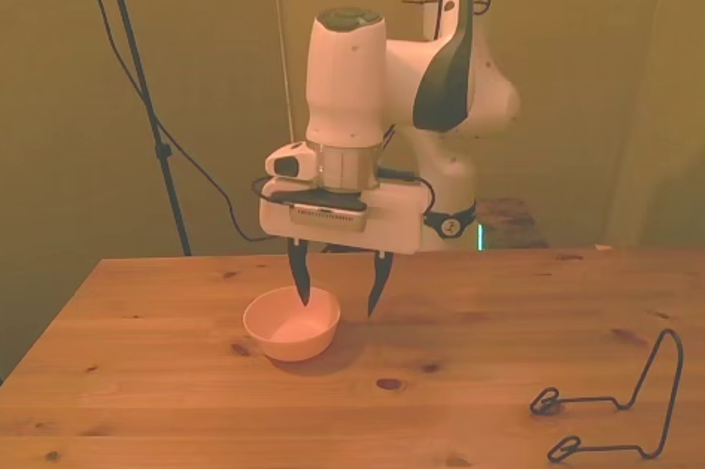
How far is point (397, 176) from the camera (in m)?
0.669
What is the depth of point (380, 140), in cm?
65.3
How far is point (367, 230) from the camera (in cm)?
69.4
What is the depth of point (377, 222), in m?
0.687
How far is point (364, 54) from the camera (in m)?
0.590
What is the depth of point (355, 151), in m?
0.633
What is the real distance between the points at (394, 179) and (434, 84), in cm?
11.2
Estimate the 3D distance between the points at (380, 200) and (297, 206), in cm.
10.3
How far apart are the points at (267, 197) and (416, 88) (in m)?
0.212
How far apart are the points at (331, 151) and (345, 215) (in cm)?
8.6
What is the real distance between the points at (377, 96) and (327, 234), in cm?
17.4
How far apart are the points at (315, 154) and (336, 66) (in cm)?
9.6
